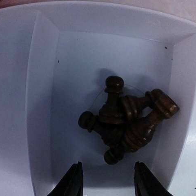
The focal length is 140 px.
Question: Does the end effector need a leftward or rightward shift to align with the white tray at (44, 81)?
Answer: left

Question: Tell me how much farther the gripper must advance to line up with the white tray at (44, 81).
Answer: roughly 16 millimetres

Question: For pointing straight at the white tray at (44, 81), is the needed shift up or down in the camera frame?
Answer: up

